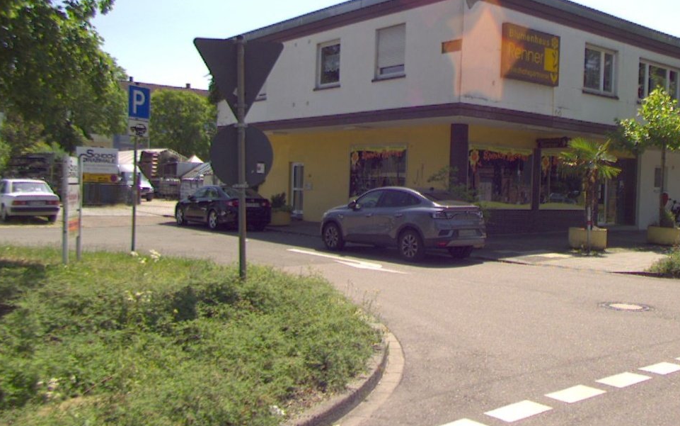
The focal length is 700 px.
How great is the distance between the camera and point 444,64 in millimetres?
18375

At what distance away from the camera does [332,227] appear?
1713 cm

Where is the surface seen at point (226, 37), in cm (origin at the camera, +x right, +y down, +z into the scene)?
(-105, -159, 667)

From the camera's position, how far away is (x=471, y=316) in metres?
8.63

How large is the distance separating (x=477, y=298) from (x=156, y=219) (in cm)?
2016

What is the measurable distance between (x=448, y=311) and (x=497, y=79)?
436 inches

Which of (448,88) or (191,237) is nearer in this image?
(448,88)

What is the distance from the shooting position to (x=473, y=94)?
59.5 feet

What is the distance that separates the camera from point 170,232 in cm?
2132

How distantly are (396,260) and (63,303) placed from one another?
399 inches

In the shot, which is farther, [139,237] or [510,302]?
[139,237]

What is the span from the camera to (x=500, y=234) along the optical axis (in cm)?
2176

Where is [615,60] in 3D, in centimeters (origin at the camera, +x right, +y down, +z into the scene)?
(892, -474, 2211)

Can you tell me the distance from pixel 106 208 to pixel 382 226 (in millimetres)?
21999

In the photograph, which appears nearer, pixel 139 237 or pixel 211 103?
pixel 139 237

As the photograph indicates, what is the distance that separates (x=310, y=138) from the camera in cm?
2724

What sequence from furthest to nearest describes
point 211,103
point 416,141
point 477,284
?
point 211,103, point 416,141, point 477,284

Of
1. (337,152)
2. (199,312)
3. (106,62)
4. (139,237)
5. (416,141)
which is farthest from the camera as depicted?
(337,152)

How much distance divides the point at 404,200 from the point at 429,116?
5.10m

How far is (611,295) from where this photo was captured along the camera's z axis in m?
10.5

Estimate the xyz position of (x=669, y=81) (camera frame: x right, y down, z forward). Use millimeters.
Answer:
(11695, -4489, 24126)

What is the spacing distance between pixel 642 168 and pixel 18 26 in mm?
22606

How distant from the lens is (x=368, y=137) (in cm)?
2431
